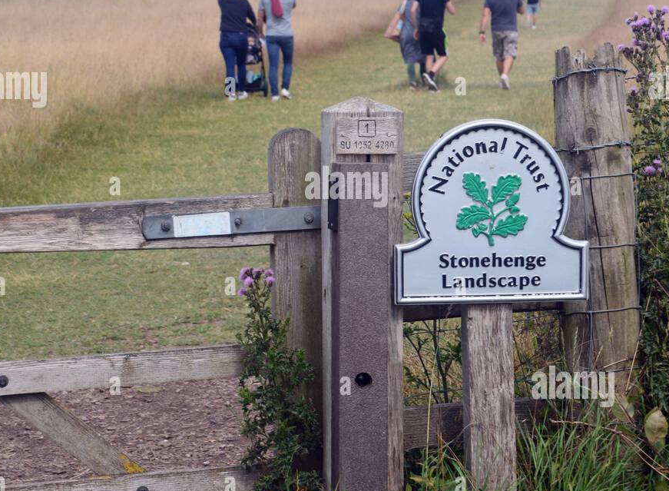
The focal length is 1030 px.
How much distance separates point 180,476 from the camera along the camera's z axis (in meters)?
3.55

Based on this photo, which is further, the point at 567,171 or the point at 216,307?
the point at 216,307

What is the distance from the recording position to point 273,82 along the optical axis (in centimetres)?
1741

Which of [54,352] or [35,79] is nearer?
[54,352]

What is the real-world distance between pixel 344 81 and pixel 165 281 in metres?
11.7

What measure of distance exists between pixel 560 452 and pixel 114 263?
5567 millimetres

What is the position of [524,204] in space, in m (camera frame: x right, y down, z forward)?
(0.62, -0.13, 3.34)

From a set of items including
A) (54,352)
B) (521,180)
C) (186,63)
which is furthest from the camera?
(186,63)

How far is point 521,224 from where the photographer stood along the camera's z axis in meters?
3.34

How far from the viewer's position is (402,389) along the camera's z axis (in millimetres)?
3447

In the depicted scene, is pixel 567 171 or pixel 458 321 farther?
pixel 458 321

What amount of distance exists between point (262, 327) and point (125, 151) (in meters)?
9.72

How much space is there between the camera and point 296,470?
3592mm

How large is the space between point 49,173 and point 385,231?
8664 millimetres

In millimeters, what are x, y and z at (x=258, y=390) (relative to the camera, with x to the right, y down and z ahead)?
(-257, 490, 3493)

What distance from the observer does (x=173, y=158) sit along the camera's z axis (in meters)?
12.3

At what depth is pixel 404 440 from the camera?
11.5 feet

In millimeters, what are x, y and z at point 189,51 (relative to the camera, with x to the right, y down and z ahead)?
(-2769, -3692, 19582)

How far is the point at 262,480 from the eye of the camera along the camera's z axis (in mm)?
3492

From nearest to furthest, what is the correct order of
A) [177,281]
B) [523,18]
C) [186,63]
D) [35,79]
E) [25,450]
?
[25,450] → [177,281] → [35,79] → [186,63] → [523,18]

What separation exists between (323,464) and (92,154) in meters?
9.52

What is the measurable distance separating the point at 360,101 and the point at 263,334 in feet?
2.75

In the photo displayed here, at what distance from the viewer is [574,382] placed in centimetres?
362
